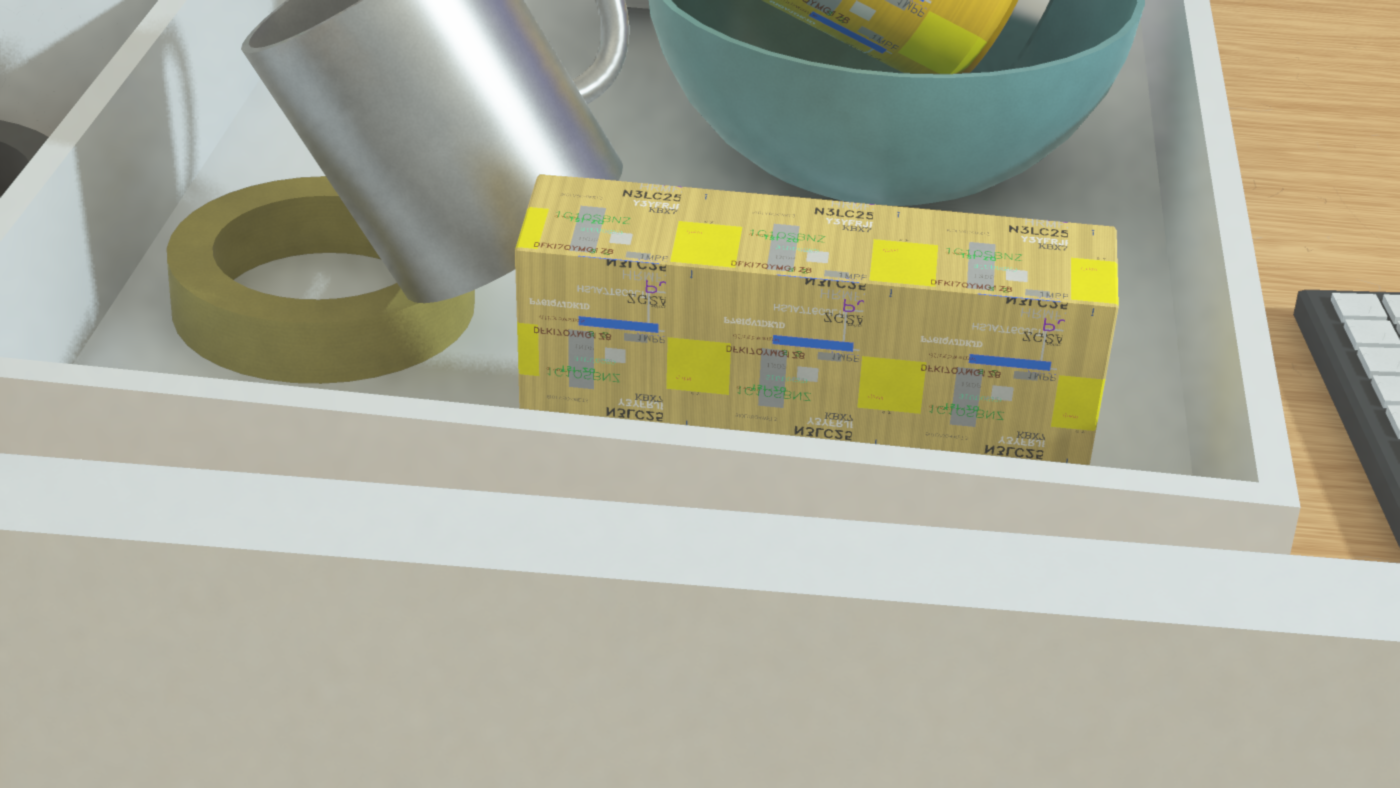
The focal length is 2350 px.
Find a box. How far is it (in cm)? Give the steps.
Position in the image: (815, 318)
Edges: (516, 292), (1110, 347)
Size in pixels = √((1110 − 516)² + (347 − 292)²) = 597 px
Physical size ≈ 17.8 cm
Distance from the camera = focal length × physical size ÷ size in pixels = 2350 × 17.8 ÷ 597 = 70.1 cm
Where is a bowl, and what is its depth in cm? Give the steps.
Position in the image: (887, 112)
Edges: (690, 103), (1099, 103)
Size in pixels = 1099 − 690 = 409 px
Physical size ≈ 15.5 cm
Distance from the camera = focal length × physical size ÷ size in pixels = 2350 × 15.5 ÷ 409 = 89.1 cm
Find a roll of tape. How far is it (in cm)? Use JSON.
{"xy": [294, 325], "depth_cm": 78.8}
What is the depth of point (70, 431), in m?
0.669
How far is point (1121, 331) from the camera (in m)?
0.855
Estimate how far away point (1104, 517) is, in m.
0.645
